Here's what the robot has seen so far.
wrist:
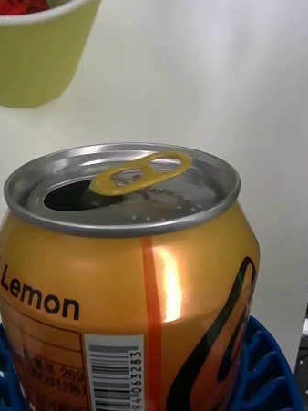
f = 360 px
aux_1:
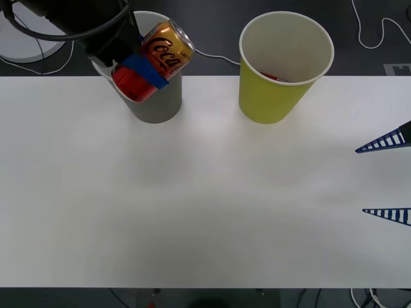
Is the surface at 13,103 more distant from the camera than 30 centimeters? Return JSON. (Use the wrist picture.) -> {"value": true}
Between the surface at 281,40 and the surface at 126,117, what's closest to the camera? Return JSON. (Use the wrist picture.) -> {"value": "surface at 126,117"}
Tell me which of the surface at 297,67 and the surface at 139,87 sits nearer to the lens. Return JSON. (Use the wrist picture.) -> {"value": "surface at 139,87"}
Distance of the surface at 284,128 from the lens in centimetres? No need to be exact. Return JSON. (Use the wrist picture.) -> {"value_cm": 58}
